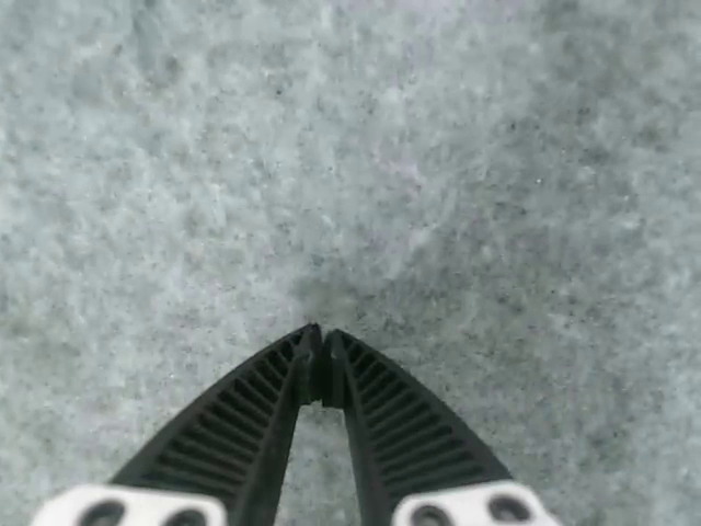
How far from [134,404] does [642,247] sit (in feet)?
0.461

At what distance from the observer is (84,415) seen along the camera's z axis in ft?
0.437

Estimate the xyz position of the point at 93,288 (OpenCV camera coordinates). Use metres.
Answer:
(-0.071, 0.007, 0.132)

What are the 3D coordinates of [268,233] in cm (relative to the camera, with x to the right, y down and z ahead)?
(-2.4, -0.8, 13.1)

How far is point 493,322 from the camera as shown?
131 mm

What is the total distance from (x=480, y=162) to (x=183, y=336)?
0.091 m

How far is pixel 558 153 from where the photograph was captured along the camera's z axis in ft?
0.424

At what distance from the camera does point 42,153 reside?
13.2 centimetres

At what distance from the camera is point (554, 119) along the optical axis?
129 millimetres

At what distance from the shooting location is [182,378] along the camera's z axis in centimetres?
13.2

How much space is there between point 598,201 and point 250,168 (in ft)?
0.301

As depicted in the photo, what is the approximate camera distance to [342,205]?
13.1cm

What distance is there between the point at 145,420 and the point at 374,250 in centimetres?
7.6

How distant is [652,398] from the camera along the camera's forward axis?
13.1 cm

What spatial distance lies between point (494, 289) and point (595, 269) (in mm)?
27

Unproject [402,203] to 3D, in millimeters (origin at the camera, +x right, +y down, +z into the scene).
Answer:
(11, -16, 131)

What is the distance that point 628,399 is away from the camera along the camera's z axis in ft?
0.428
